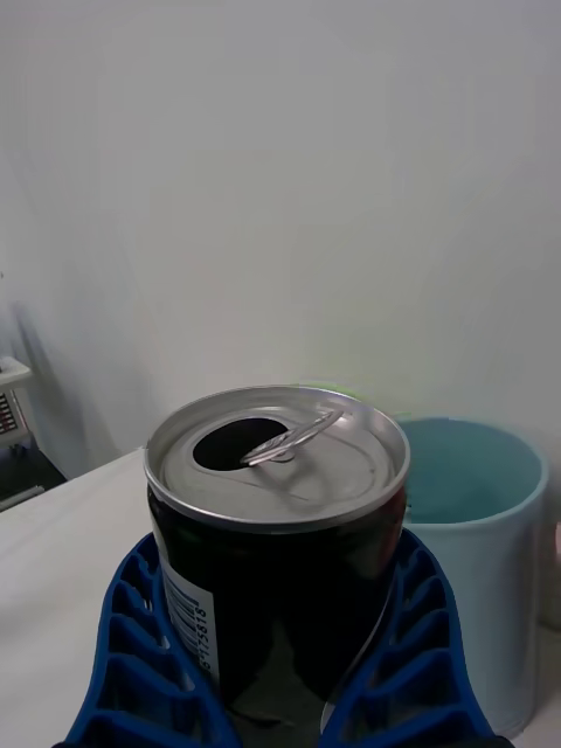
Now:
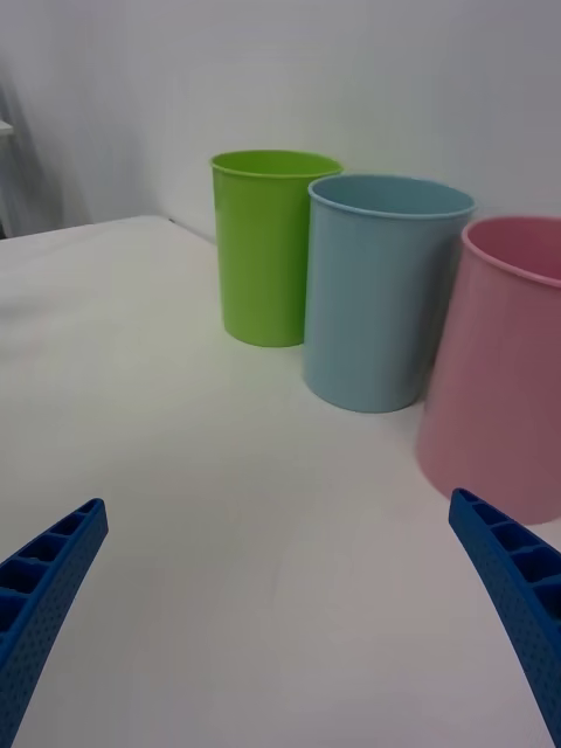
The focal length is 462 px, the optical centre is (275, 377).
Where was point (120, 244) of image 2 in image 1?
[136, 487]
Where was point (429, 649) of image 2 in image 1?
out of view
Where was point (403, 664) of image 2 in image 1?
out of view
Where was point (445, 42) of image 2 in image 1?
[441, 278]
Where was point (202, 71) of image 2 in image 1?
[193, 312]
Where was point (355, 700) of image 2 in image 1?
out of view
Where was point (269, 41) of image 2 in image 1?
[252, 285]
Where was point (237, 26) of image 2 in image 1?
[219, 274]
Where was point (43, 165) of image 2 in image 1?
[63, 390]
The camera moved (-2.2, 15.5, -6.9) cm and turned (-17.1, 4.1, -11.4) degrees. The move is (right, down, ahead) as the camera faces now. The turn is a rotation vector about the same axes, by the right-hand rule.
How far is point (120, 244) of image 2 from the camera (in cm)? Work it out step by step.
In image 1: (136, 487)
Lens distortion: small
With the camera's turn undone = (136, 487) rotated by (17.1, -4.1, 11.4) degrees = (96, 316)
Disparity in y = 316 − 244 = 72 px
Pixels from centre = 316 − 377 = -61 px
Depth = (focal length × move down − pixels from centre × move ahead) / disparity = (462 × 15.5 − (-61) × (-6.9)) / 72 = (7161 − 420.9) / 72 = 6740.1 / 72 = 93.6 cm
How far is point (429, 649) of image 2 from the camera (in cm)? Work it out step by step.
In image 1: out of view, so can't triangulate
Estimated depth ≈ 31.3 cm
